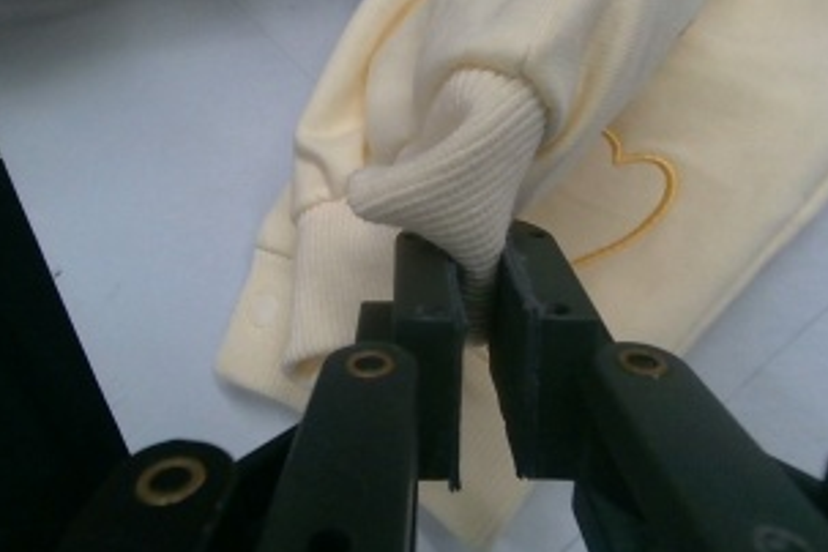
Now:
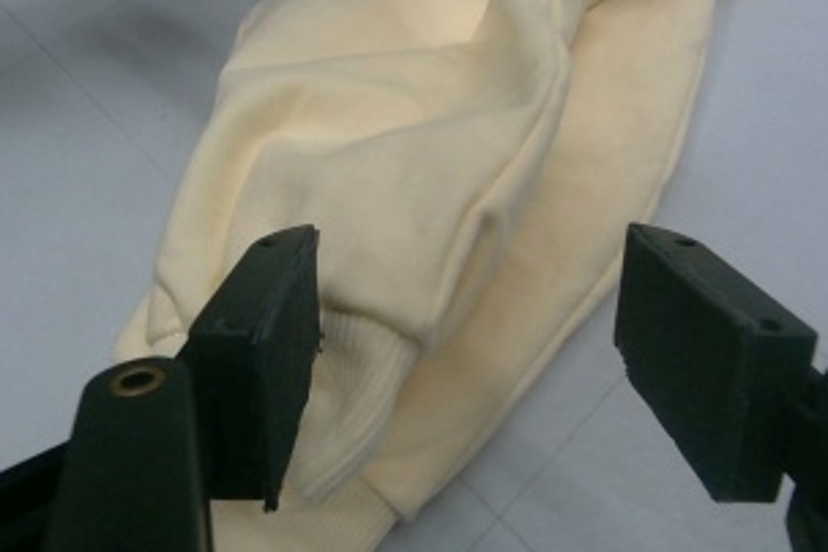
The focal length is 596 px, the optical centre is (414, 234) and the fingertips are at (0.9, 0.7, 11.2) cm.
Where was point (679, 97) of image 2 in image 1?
out of view
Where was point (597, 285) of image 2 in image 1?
[801, 211]
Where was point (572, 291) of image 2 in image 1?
[774, 214]
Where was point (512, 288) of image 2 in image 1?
[705, 205]
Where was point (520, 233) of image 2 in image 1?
[708, 147]
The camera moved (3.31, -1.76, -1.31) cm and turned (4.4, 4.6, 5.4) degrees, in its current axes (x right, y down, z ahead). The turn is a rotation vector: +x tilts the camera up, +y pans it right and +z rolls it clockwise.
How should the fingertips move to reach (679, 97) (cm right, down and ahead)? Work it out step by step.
Match in image 1: out of view, so can't triangulate
Depth by eye ≈ 20.9 cm
Right of the camera = (x - centre x) * depth / focal length = (679 - 414) * 20.9 / 596 = 9.3 cm
Down from the camera = (y - centre y) * depth / focal length = (97 - 234) * 20.9 / 596 = -4.8 cm
From the fingertips = (right, down, depth) - fingertips = (9.3, -4.8, 20.9) - (0.9, 0.7, 11.2) = (8.4, -5.5, 9.7) cm
Between the fingers? no
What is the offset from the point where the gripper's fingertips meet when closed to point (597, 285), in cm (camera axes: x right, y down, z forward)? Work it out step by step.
Match in image 1: (801, 211)
Lens distortion: small
With the camera's turn undone = (801, 211) rotated by (-4.4, -4.6, -5.4) degrees = (734, 224)
Disparity in x = 734 - 597 = 137 px
Pixels from centre = 734 - 414 = 320 px
Depth = (focal length * move right - pixels from centre * move ahead) / disparity = (596 * 3.31 - 320 * (-1.31)) / 137 = (1972.76 - (-419.2)) / 137 = 2391.96 / 137 = 17.5 cm
Right of the camera = (x - centre x) * depth / focal length = (597 - 414) * 17.5 / 596 = 5.4 cm
Down from the camera = (y - centre y) * depth / focal length = (285 - 234) * 17.5 / 596 = 1.5 cm
From the fingertips = (right, down, depth) - fingertips = (5.4, 1.5, 17.5) - (0.9, 0.7, 11.2) = (4.5, 0.8, 6.3) cm
Between the fingers? no
